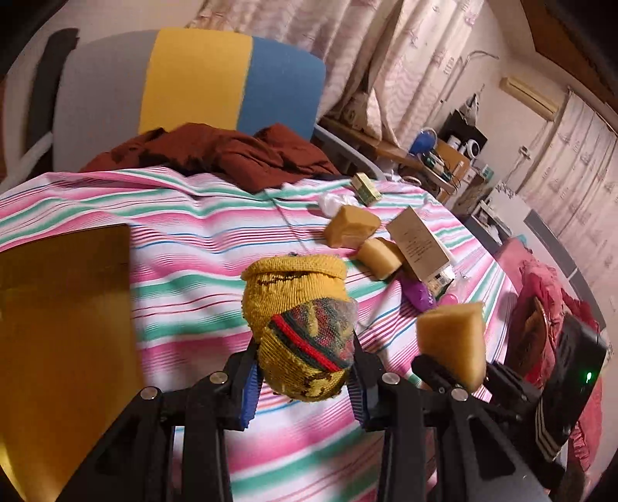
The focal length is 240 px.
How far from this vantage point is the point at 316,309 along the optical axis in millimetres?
94

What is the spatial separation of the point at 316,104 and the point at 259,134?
1.452ft

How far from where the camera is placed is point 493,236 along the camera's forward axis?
2.006 m

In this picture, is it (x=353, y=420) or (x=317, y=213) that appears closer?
(x=353, y=420)

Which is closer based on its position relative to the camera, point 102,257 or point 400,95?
point 102,257

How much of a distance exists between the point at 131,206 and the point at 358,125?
1247 mm

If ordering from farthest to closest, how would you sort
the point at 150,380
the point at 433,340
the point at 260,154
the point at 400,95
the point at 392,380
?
the point at 400,95, the point at 260,154, the point at 433,340, the point at 150,380, the point at 392,380

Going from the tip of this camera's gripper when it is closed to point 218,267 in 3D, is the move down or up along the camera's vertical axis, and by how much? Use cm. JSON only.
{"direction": "up", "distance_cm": 3.7}

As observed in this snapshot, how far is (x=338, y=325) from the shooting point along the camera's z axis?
0.092 m

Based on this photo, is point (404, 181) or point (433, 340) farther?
point (404, 181)

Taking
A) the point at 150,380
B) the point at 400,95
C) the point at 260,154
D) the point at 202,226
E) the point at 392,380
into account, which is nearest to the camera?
the point at 392,380

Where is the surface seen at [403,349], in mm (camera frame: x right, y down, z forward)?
(111, 89, 237)

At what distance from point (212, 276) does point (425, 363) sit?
20.6 cm

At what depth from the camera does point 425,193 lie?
72.9 cm

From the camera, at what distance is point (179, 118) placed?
62.2 centimetres

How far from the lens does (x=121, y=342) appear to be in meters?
0.145

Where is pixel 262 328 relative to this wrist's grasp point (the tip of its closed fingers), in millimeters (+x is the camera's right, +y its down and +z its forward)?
(-17, -11, -36)

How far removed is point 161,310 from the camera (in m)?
0.177

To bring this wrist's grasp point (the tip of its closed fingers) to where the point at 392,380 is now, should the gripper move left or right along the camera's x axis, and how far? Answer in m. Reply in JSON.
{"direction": "right", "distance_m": 0.033}

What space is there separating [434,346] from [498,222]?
2.892m

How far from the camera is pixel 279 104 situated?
31.22 inches

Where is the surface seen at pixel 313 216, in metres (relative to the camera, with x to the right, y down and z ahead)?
(0.015, -0.085, 0.366)

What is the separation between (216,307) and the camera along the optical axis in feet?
0.635

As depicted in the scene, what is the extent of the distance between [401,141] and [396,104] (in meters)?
0.345

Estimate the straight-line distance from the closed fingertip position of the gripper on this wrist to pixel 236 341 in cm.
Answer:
8.1

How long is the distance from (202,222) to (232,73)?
0.739m

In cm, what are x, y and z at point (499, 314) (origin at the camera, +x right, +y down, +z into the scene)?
(43.7, 10.0, 38.9)
